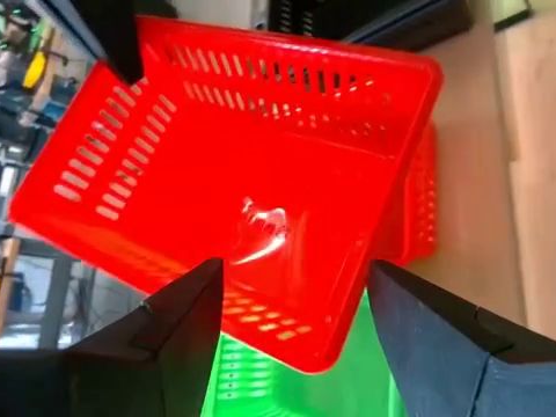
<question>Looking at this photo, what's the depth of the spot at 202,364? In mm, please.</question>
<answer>80</answer>
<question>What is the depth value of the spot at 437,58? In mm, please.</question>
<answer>261</answer>
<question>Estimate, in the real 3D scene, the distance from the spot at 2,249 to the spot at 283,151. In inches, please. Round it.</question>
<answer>109</answer>
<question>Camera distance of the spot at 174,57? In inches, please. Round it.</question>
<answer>7</answer>
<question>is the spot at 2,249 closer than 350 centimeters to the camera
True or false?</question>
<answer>true</answer>
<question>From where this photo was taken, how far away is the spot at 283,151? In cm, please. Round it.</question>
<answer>19</answer>
